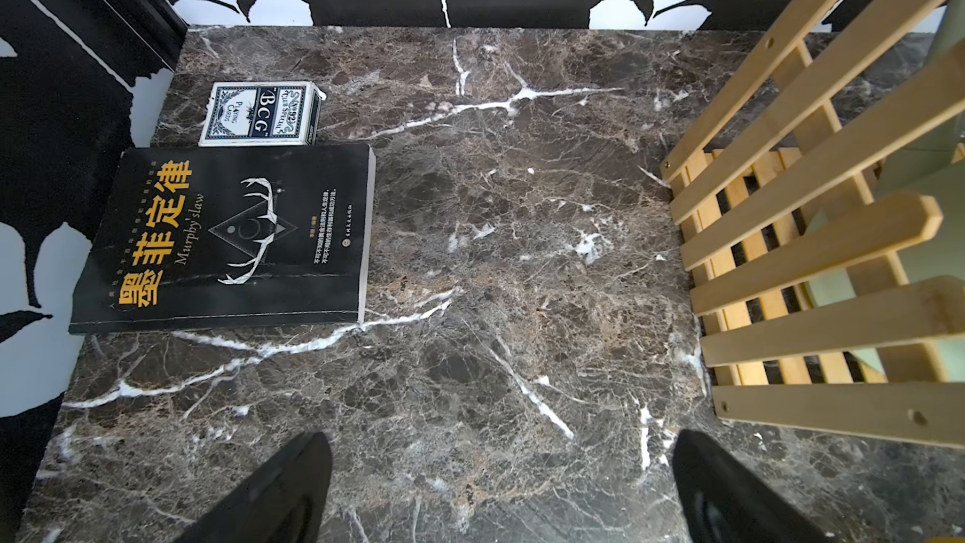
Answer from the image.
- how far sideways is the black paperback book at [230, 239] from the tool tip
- left: 21.5 cm
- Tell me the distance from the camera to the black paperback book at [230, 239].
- around 28.7 cm
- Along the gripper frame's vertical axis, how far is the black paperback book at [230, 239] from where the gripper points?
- down: 3.9 cm
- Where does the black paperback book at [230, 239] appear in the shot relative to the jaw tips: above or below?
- above
